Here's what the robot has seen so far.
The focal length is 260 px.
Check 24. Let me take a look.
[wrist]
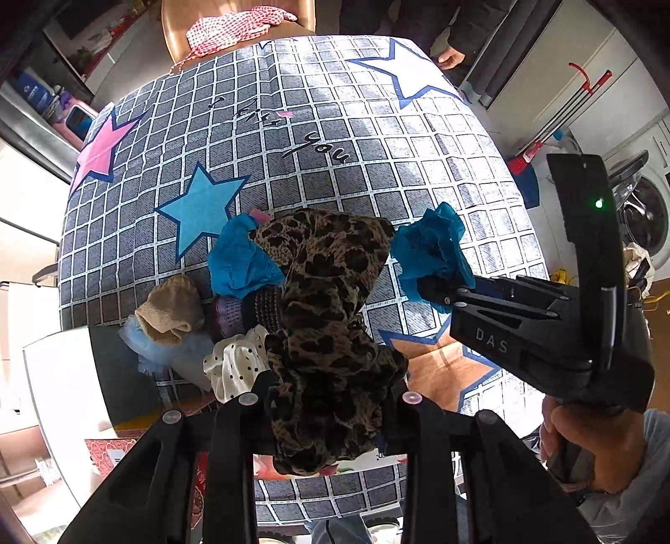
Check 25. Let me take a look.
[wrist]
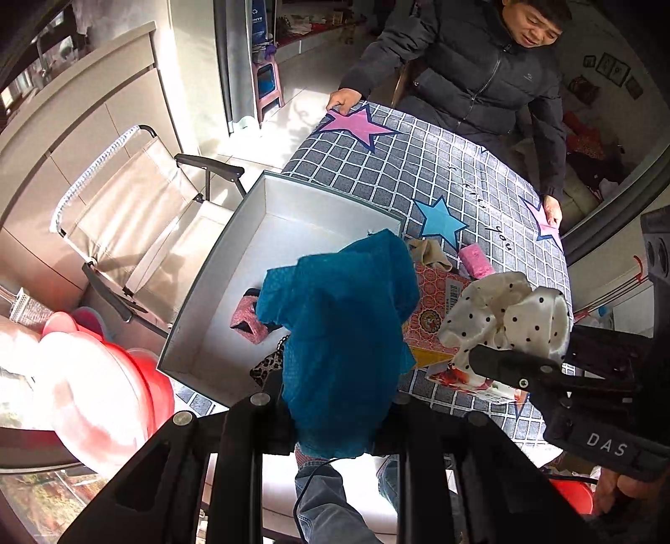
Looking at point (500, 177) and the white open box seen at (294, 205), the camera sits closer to the white open box seen at (294, 205).
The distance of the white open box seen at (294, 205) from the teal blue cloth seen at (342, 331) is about 33.2 cm.
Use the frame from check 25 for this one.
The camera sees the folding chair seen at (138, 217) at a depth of 58.7 cm.
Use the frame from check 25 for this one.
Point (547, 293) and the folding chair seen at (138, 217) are 85.3 cm apart.
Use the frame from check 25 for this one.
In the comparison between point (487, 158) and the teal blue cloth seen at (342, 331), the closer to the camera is the teal blue cloth seen at (342, 331).
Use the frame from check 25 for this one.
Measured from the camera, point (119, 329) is 78.6 cm away.
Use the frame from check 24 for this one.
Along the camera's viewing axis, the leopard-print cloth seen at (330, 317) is 8.4 cm out.
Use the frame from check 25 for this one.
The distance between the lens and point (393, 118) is 59.2 cm.
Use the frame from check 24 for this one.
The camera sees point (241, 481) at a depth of 4.4 cm.
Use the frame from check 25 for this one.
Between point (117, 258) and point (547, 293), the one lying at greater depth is point (117, 258).
